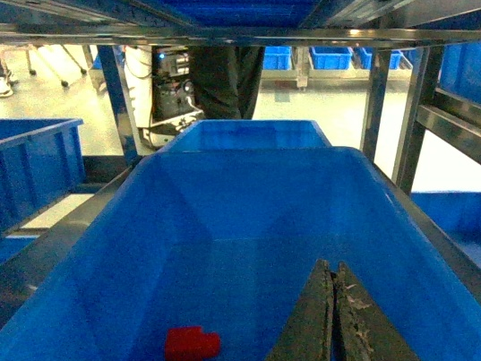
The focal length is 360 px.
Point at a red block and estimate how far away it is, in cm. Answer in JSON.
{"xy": [189, 346], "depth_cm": 37.9}
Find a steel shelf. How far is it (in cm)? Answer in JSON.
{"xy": [407, 125], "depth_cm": 96.1}
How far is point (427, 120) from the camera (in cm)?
88.9
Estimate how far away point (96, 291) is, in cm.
32.8
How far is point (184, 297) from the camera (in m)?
0.496
